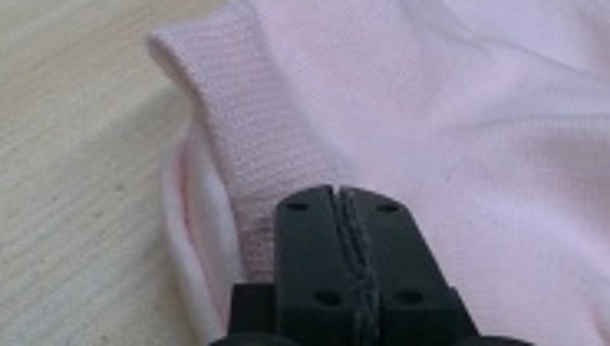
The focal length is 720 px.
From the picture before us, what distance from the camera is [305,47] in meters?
0.13

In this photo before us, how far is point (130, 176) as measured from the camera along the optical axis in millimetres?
127

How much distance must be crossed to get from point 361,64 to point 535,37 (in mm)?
58

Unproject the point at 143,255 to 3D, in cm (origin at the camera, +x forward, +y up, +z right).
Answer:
(11.6, -1.4, -2.7)

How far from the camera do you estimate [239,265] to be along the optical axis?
4.07 inches

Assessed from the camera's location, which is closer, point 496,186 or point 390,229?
point 390,229

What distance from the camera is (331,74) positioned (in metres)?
0.13

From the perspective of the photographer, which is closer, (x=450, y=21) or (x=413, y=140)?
(x=413, y=140)

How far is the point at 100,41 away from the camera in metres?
0.15

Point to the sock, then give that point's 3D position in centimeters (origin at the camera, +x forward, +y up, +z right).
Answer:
(496, 100), at (13.4, 1.3, 3.5)

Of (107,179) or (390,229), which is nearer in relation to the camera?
(390,229)

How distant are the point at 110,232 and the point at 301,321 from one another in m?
0.06

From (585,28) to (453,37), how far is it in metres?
0.04

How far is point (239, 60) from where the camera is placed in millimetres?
110

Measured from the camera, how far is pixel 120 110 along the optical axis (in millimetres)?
136

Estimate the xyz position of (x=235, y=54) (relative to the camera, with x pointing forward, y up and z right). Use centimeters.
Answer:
(11.0, 1.8, -1.1)

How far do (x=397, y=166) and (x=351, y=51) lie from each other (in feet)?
0.08

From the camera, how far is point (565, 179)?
0.401 ft
